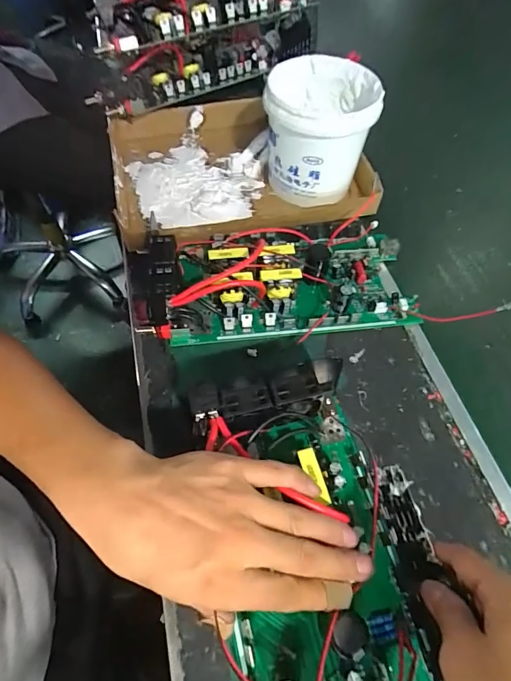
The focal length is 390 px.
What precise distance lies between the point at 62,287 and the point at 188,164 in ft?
3.137

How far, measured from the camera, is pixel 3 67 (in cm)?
77.8

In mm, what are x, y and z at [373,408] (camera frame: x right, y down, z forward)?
(108, 62, 355)

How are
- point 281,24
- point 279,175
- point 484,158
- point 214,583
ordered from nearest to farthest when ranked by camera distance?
point 214,583 → point 279,175 → point 281,24 → point 484,158

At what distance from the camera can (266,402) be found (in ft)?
0.988

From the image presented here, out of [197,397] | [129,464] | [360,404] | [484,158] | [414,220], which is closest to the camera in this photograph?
[129,464]

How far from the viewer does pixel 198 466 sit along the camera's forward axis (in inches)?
9.61

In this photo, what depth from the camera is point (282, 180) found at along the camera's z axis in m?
0.474

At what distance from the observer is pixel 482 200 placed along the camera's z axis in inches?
35.02

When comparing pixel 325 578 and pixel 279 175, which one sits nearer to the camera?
pixel 325 578

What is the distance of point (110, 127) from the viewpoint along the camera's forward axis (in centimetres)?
54.9

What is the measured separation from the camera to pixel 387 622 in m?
0.266

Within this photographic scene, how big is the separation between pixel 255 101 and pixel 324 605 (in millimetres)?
581

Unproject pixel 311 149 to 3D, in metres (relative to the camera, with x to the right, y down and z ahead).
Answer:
(0.061, -0.208, 0.422)

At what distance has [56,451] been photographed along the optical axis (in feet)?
0.781

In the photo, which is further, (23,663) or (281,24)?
(281,24)

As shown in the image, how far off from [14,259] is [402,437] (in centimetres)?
141.9

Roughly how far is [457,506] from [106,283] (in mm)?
1178

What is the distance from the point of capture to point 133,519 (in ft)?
0.719

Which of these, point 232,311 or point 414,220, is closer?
point 232,311

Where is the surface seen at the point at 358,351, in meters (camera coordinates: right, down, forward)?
(0.102, 0.011, 0.384)

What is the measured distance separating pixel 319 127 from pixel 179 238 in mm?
187

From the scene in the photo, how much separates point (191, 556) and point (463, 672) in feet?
0.463
